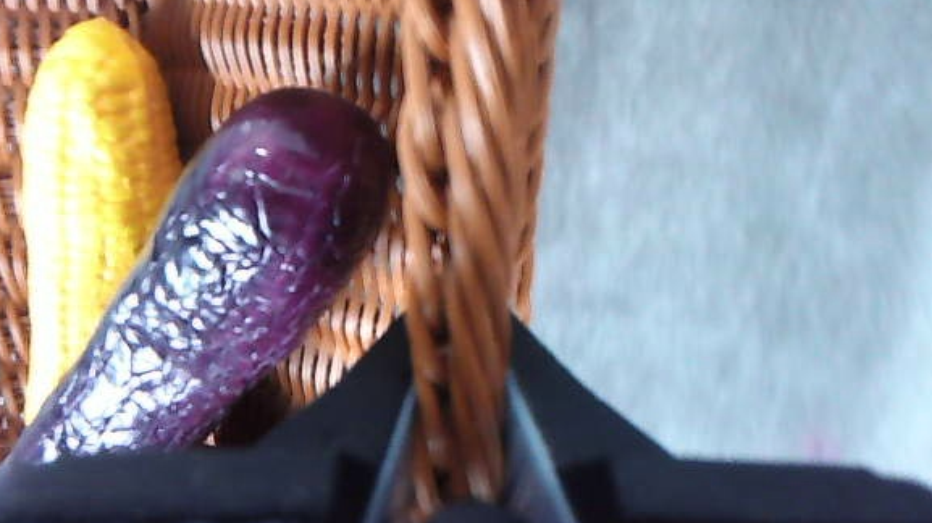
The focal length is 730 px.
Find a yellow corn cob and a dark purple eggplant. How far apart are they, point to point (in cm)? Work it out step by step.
Yellow corn cob: pixel (89, 178), depth ≈ 18.3 cm
Dark purple eggplant: pixel (226, 273), depth ≈ 13.2 cm
Difference in the image plane ≈ 5.3 cm
Depth difference = 18.3 - 13.2 = 5.1 cm
Straight-line distance = √(difference in the image plane² + depth difference²) = √(5.3² + 5.1²) = 7.4 cm
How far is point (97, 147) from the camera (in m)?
0.182
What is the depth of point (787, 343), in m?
0.206
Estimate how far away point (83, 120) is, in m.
0.181
